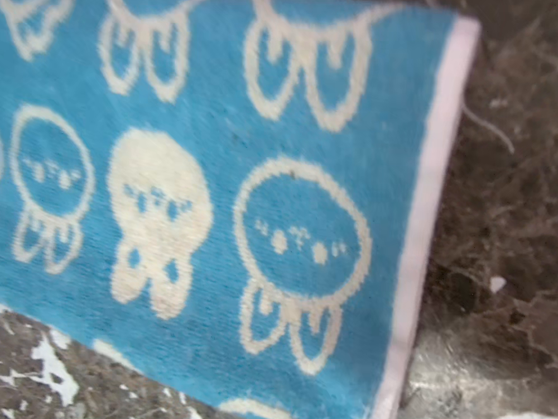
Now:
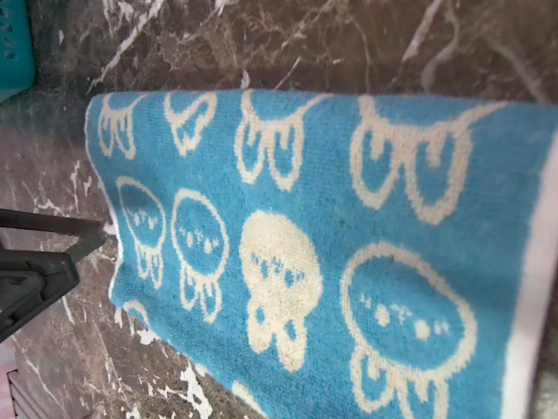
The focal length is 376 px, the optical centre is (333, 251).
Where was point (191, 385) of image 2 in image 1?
[48, 362]
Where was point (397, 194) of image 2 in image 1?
[296, 101]
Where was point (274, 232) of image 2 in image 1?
[154, 156]
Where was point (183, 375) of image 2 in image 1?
[36, 352]
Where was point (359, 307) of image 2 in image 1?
[254, 235]
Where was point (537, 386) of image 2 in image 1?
[426, 297]
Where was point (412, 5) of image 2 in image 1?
out of view
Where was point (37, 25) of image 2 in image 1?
out of view
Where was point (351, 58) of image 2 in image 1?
out of view
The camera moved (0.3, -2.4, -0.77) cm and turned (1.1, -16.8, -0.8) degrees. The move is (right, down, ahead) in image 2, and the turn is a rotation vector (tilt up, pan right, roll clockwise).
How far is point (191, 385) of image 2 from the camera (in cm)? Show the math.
Same point in image 1: (48, 362)
Lens distortion: small, but non-square pixels can throw off triangulation
Estimated depth ≈ 25.6 cm
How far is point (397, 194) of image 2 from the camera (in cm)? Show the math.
Same point in image 1: (296, 101)
Lens distortion: small, but non-square pixels can throw off triangulation
Estimated depth ≈ 11.7 cm
